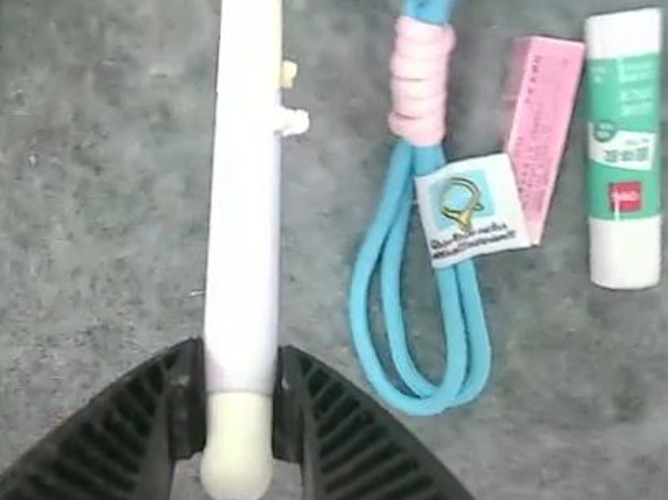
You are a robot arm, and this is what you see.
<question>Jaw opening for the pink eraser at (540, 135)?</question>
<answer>1.7cm</answer>
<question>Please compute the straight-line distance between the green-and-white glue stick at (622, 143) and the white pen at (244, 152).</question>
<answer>12.9cm</answer>
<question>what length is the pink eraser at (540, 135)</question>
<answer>4.7cm</answer>
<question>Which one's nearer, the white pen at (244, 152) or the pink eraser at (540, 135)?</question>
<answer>the white pen</answer>
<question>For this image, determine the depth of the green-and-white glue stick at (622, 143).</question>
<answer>21.4cm</answer>
